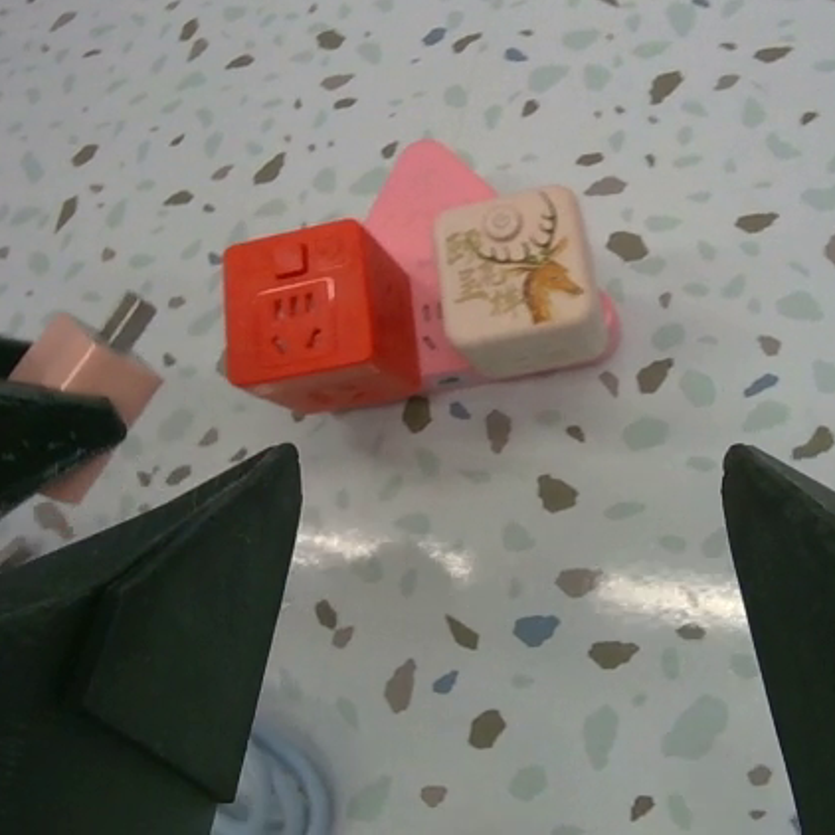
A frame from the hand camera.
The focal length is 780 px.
Does moving the beige cube at [525, 311] a short way to the right in the image take it farther from the red cube-shaped socket adapter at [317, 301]? Answer: yes
If a detector's box slid from the beige cube at [525, 311] onto the red cube-shaped socket adapter by mistake, did it slide right or left? Answer: left
